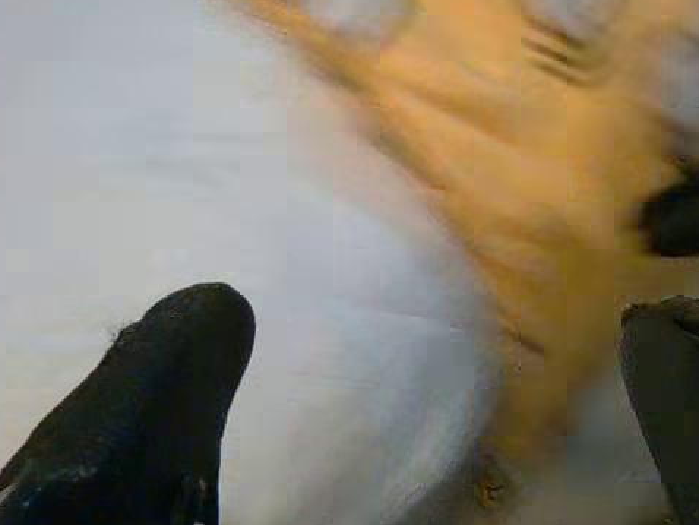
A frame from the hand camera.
Query: Between the spot at pixel (256,21) and the spot at pixel (426,250), which is nearer the lens?
Result: The spot at pixel (426,250), it seems.
Query: Tell me which of the spot at pixel (151,386) and the spot at pixel (331,269) sits nearer to the lens.
Result: The spot at pixel (151,386), I think.
Query: Need to know if the spot at pixel (348,474) is further from the camera than the spot at pixel (154,512).
Result: Yes
